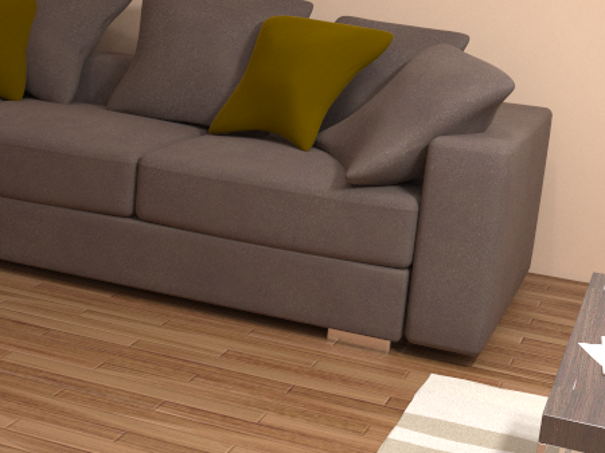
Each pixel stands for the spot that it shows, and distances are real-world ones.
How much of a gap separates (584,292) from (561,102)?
0.81 meters

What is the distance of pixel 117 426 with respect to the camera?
10.8ft

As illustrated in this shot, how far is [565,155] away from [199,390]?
2308 mm

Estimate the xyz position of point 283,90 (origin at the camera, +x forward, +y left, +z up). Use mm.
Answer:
(4513, 74, 514)

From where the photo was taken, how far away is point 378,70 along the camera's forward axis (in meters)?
4.66

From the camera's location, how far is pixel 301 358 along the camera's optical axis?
13.1ft

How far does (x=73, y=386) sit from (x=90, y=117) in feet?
4.95

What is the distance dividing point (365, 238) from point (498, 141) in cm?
54

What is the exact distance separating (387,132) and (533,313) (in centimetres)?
116

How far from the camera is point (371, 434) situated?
11.3 feet

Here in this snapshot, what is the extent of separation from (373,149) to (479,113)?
37 cm

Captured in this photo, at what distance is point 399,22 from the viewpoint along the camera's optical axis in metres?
5.33

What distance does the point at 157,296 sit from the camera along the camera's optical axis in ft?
14.6

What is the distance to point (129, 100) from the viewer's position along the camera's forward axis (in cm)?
502

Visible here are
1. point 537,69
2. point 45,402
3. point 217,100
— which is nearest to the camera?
point 45,402

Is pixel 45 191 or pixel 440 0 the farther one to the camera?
pixel 440 0

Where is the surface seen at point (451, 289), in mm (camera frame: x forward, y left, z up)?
(3997, -483, -205)

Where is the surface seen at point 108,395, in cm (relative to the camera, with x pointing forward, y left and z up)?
(348, 57, -50)

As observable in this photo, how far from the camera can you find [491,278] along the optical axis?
13.0 feet

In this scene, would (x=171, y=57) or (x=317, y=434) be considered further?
(x=171, y=57)

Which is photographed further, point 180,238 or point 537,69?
point 537,69

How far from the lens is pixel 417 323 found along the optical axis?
4056 mm

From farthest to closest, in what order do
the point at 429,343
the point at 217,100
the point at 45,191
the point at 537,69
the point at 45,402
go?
the point at 537,69, the point at 217,100, the point at 45,191, the point at 429,343, the point at 45,402
